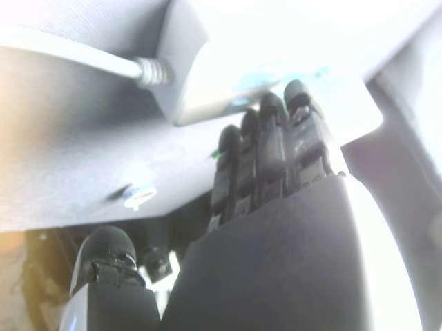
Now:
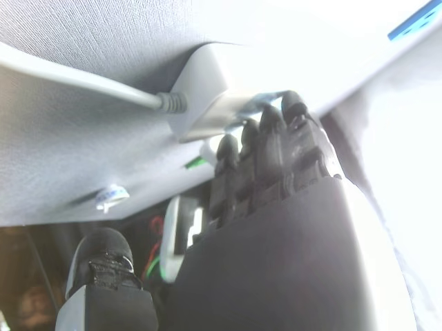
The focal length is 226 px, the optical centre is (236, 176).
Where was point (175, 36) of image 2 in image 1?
out of view
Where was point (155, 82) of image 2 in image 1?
[137, 46]
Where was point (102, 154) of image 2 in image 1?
[111, 147]
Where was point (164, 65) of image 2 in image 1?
[139, 19]
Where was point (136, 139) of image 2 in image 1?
[143, 126]
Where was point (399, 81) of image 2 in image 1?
out of view
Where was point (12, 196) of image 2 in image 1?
[33, 197]
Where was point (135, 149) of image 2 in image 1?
[147, 139]
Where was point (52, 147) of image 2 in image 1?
[49, 142]
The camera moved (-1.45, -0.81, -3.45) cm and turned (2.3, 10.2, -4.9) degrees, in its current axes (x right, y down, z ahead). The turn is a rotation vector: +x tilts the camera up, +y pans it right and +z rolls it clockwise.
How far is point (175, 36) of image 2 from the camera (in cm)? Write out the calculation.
Same point in image 1: out of view, so can't triangulate
Depth: about 11.5 cm
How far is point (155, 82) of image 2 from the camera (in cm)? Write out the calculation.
Same point in image 1: (137, 46)
Lens distortion: small
Without the rotation = (137, 46) rotated by (-2.3, -10.2, 4.9) degrees = (100, 36)
Shift in x = 100 - 155 = -55 px
Pixels from centre = 100 - 236 = -136 px
Depth = (focal length * move right - pixels from centre * move ahead) / shift = (226 * (-1.45) - (-136) * (-3.45)) / (-55) = (-327.7 - 469.2) / (-55) = -796.9 / (-55) = 14.5 cm
